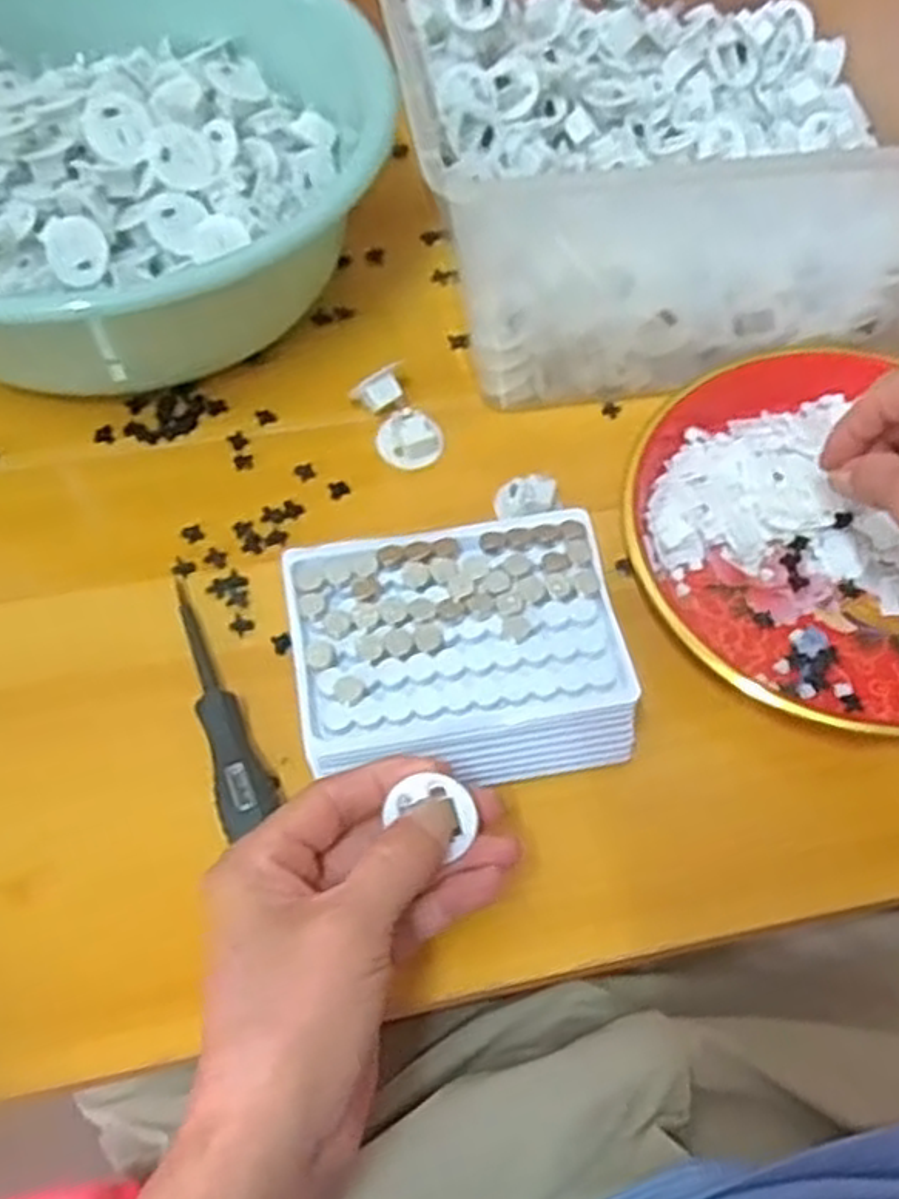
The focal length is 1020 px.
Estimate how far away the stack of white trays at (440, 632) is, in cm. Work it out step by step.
Edges: (291, 654), (630, 654)
Real size ≈ 14.3 cm
Apparent size = 630 − 291 = 339 px
Distance from the camera = focal length × real size ÷ apparent size = 1020 × 14.3 ÷ 339 = 43.0 cm
